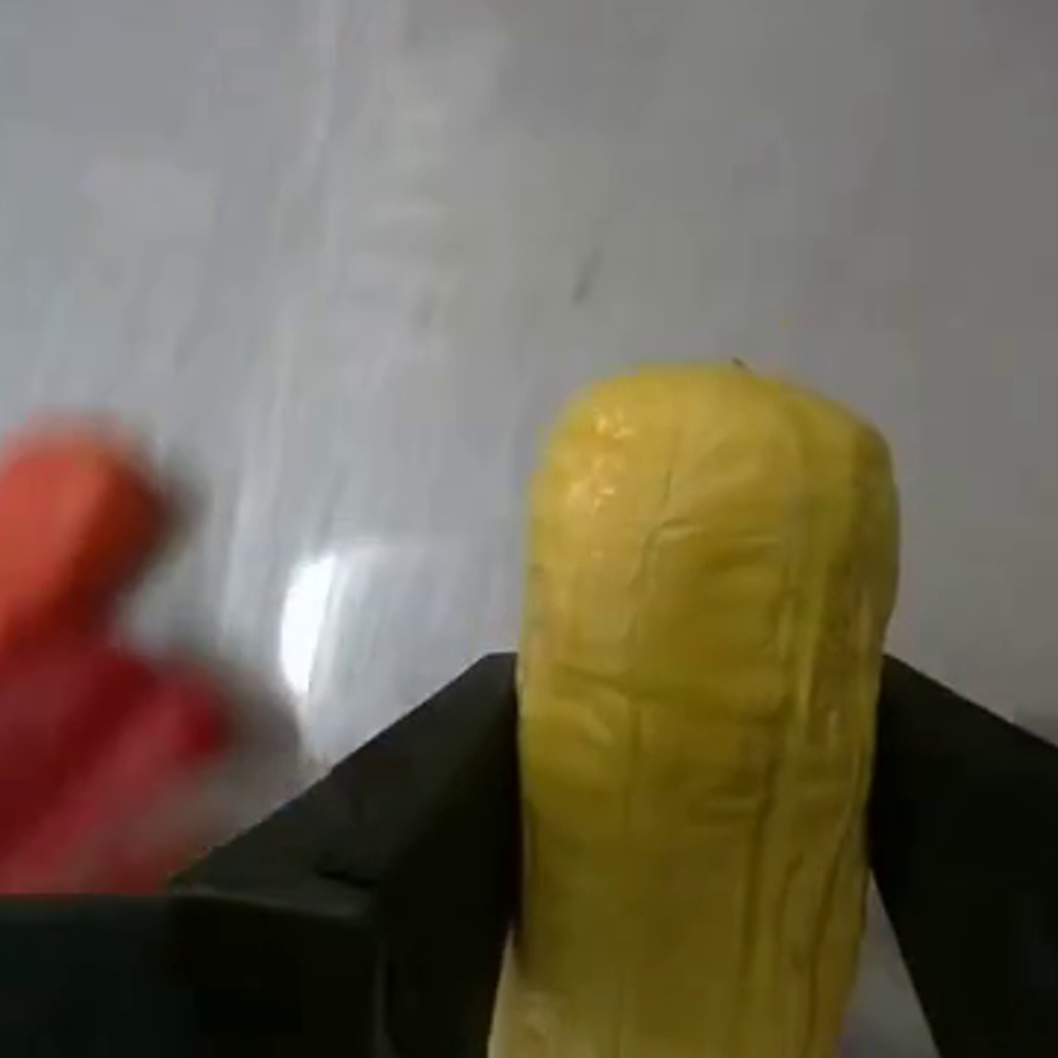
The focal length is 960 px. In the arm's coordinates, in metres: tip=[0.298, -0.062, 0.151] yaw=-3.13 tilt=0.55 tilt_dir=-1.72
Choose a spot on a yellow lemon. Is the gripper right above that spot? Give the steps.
Yellow lemon: at (695, 692)
Spot straight below the gripper: (688, 704)
Gap right in the picture: about -0.004 m
Gap up in the picture: about 0.000 m
Picture right, in the arm's axes = (cos(yaw), sin(yaw)) = (cos(-3.13), sin(-3.13)) = (-1.000, -0.012)
Picture up, in the arm's axes = (-sin(yaw), cos(yaw)) = (0.012, -1.000)
Move = gap right * picture right + gap up * picture up = -0.004 * (-1.000, -0.012) + 0.000 * (0.012, -1.000) = (0.004, 0.000) m
Target = tip + move = (0.298, -0.062) + (0.004, 0.000) = (0.302, -0.062) m
Distance to move = sqrt(0.004^2 + 0.000^2) = 0.004 m
Lined up (within 0.02 m)? 0.004 < 0.02, so yes
